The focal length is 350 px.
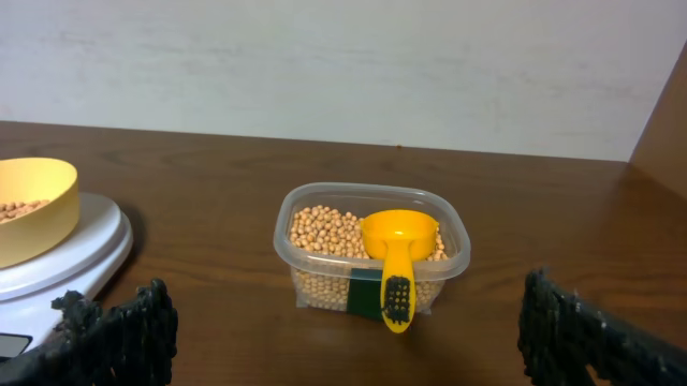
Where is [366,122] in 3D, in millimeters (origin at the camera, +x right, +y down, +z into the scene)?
(46, -119, 604)

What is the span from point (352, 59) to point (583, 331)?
0.54 m

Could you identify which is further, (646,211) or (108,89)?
(108,89)

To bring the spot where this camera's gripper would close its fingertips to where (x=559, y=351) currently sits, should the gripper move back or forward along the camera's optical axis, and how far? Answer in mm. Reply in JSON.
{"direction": "back", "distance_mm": 22}

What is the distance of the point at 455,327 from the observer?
296 mm

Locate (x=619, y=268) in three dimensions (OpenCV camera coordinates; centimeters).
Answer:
(30.2, 8.4, 37.2)

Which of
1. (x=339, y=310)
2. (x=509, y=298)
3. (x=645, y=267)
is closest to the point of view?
(x=339, y=310)

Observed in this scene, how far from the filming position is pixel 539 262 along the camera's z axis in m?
0.37

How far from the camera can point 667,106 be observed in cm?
56.2

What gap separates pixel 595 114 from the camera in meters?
0.59

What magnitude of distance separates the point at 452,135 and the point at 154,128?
1.728 feet

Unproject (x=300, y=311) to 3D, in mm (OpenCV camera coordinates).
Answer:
(-35, 105, 304)

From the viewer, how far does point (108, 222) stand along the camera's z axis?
332mm

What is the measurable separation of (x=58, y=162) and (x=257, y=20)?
336 millimetres

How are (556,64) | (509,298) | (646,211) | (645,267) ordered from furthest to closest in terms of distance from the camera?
(556,64)
(646,211)
(645,267)
(509,298)

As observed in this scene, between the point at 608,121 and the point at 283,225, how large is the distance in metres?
0.62

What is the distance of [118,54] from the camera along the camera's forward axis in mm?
549

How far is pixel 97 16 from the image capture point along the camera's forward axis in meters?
0.52

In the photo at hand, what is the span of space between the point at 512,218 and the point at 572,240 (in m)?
0.07

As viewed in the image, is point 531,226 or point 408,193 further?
point 531,226

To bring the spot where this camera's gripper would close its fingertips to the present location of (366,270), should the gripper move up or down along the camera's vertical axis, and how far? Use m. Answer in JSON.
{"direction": "down", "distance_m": 0.023}

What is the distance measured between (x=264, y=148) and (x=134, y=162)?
19.7 cm

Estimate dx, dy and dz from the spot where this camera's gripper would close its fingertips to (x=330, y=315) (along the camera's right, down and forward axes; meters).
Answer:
(-0.009, 0.073, 0.206)

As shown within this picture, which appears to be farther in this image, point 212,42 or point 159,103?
point 159,103

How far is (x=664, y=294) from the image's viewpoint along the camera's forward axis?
13.46 inches

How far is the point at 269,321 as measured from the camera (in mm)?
294

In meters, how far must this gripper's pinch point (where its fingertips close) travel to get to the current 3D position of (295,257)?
0.17
